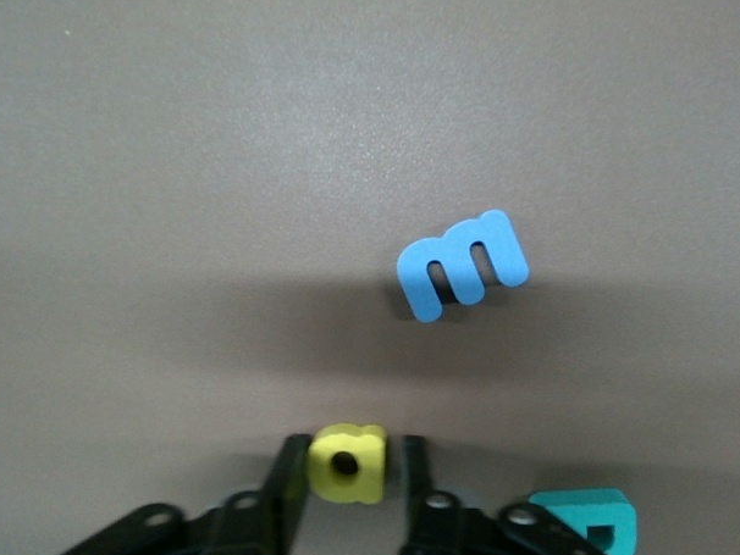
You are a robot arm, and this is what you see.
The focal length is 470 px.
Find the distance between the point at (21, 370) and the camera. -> The point at (21, 370) sits about 6 inches away.
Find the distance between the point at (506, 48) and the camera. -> The point at (506, 48) sits about 5 inches away.
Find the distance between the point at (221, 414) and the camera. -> The point at (221, 414) sits about 6 inches away.
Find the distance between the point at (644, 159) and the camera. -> The point at (644, 159) sits about 6 inches away.
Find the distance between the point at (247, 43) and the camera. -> The point at (247, 43) sits about 6 inches away.
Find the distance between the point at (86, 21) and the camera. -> The point at (86, 21) sits about 6 inches away.
